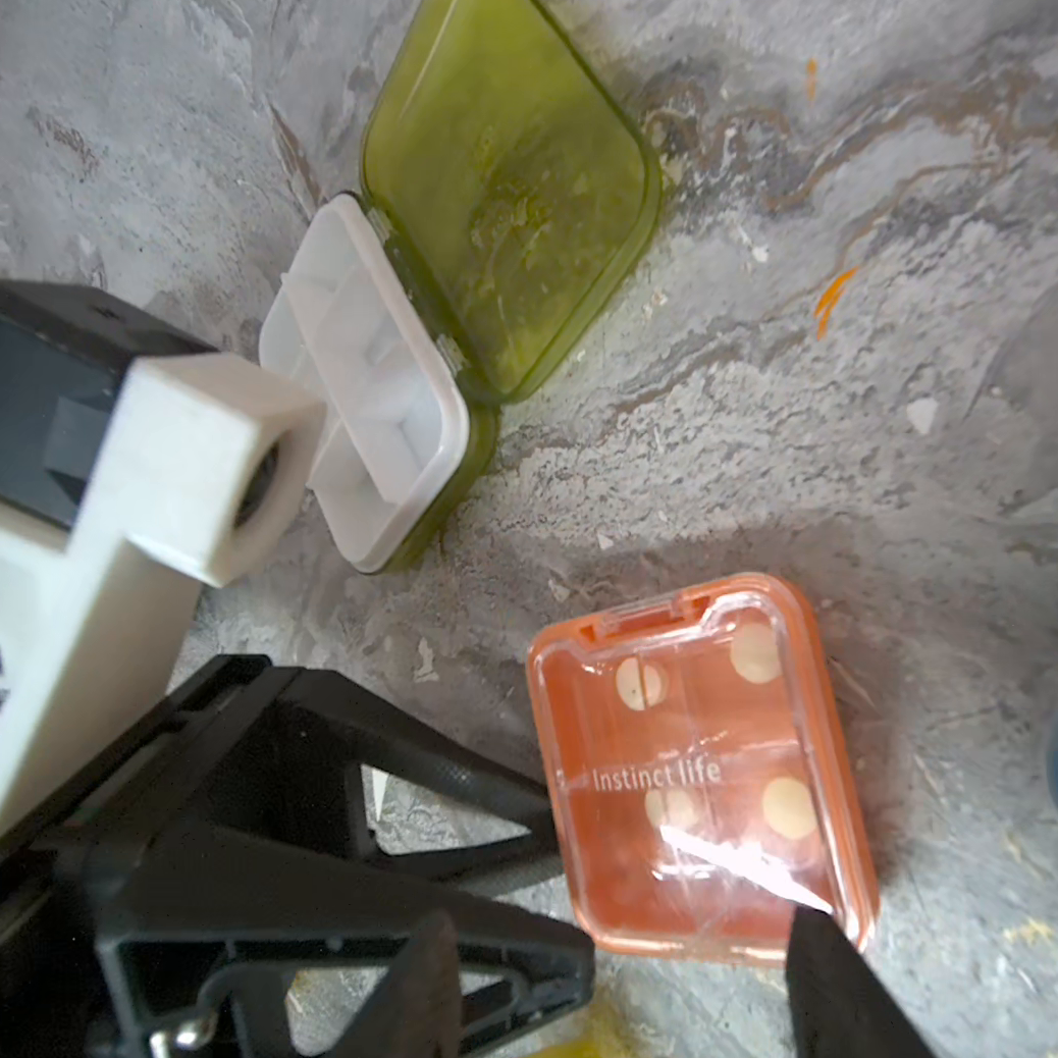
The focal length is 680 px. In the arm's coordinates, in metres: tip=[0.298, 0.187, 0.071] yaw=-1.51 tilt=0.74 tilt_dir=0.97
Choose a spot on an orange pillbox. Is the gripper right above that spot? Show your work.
Orange pillbox: pixel (694, 752)
Spot straight below the gripper: (779, 834)
Error right in the picture ≈ -0.018 m
Error up in the picture ≈ 0.012 m
Picture right, in the arm's axes = (cos(yaw), sin(yaw)) = (cos(-1.51), sin(-1.51)) = (0.061, -0.998)
Picture up, in the arm's axes = (-sin(yaw), cos(yaw)) = (0.998, 0.061)
Move = error right × picture right + error up × picture up = -0.018 × (0.061, -0.998) + 0.012 × (0.998, 0.061) = (0.011, 0.019) m
New position = tip + move = (0.298, 0.187) + (0.011, 0.019) = (0.309, 0.206) m
Length of the move = √(0.011² + 0.019²) = 0.022 m
Lined up (within 0.02 m)? 0.022 ≥ 0.02, so no
